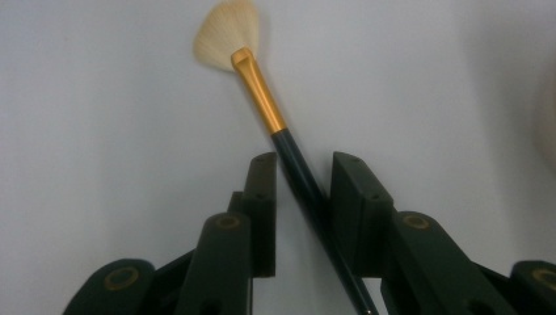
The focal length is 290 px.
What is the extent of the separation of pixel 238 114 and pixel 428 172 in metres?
0.080

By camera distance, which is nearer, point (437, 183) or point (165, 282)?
point (165, 282)

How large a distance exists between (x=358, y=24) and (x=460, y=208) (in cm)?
8.5

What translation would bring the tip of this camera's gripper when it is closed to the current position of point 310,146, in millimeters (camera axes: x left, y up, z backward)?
(-4, 11, -2)

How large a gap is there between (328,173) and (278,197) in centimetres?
2.2

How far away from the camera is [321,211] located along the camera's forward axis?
109mm

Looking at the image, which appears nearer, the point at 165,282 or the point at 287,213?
the point at 165,282

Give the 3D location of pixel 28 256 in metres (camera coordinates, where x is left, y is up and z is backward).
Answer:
(0.099, -0.039, -0.112)

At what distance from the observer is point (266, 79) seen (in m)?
0.117

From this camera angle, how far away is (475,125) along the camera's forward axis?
11.5cm

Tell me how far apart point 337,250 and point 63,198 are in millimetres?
111

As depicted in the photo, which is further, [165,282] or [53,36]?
[53,36]

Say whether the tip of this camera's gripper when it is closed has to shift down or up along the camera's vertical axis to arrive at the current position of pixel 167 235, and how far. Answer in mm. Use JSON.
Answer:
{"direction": "down", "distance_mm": 24}

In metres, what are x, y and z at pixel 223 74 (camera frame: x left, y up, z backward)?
(0.022, 0.034, -0.117)

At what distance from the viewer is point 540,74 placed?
11.7cm

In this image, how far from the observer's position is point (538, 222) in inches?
4.40

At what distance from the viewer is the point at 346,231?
7.9cm

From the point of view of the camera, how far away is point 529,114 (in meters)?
0.115

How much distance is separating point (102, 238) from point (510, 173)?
0.165m

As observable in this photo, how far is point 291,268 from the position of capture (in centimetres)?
11.1

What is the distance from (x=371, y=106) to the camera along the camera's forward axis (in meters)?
0.116

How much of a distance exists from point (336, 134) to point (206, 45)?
64 millimetres

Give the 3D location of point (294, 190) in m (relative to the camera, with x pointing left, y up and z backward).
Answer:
(-0.007, -0.013, -0.113)

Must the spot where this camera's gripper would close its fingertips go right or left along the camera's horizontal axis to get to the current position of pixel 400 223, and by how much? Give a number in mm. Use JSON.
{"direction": "right", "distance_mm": 20}

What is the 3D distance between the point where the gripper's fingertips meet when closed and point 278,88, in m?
0.036
